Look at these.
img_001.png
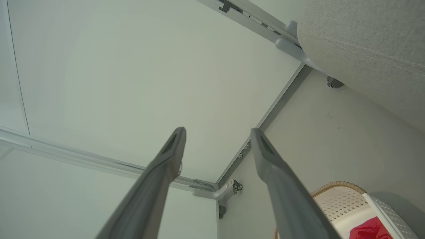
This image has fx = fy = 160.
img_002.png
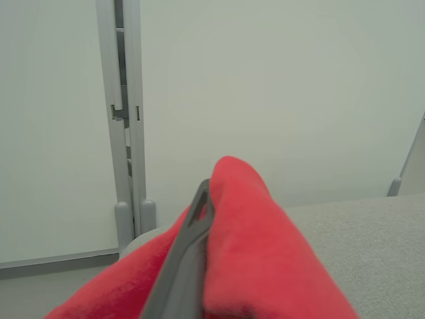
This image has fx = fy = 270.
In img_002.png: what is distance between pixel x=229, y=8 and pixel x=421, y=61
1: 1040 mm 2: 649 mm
2: 649 mm
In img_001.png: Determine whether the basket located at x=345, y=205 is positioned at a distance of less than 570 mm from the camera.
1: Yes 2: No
1: Yes
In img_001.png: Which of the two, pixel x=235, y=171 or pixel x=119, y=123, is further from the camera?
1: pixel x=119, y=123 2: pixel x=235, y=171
2: pixel x=235, y=171
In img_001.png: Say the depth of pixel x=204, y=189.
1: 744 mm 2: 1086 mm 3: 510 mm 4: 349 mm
2: 1086 mm
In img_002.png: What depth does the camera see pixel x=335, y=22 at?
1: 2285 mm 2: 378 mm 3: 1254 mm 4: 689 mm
4: 689 mm
